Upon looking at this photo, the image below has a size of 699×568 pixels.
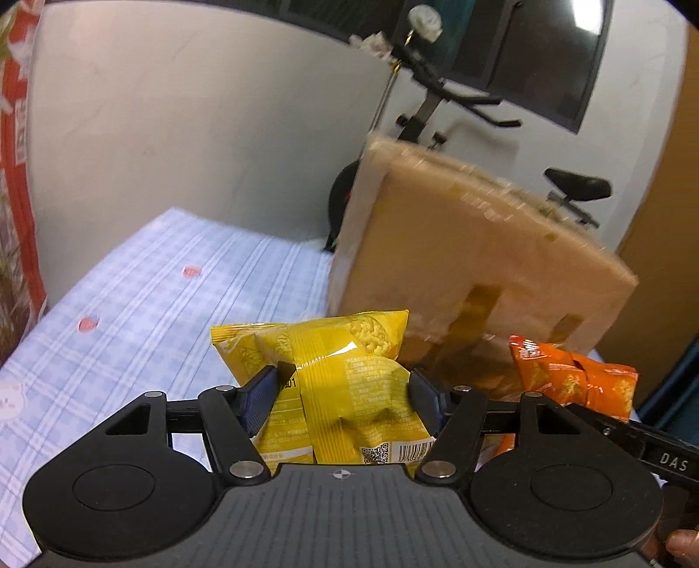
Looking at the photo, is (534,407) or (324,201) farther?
(324,201)

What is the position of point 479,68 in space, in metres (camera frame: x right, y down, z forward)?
(0.629, -1.058, 1.189)

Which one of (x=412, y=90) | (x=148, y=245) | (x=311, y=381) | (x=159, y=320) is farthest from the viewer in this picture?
(x=412, y=90)

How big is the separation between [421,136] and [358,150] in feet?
1.395

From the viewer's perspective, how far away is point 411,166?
212 millimetres

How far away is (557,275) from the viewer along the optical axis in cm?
25.5

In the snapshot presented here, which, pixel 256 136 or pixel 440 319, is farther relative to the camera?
pixel 256 136

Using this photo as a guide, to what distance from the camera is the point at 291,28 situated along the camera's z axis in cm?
87.3

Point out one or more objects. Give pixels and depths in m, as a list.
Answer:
- checked tablecloth [144,306]: 0.325 m
- yellow snack bag [332,376]: 0.131 m
- orange bag [572,376]: 0.196 m

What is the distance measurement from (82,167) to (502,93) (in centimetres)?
164.5

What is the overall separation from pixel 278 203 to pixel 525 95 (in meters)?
1.205

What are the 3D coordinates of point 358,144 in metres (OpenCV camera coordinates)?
(0.052, -0.714, 1.476)

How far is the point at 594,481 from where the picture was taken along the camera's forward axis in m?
0.043

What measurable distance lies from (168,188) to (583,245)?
3.594ft

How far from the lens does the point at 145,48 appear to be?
58.5 cm

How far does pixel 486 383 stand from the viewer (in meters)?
0.319

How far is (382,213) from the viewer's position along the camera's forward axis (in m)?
0.234

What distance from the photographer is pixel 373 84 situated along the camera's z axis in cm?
131.6
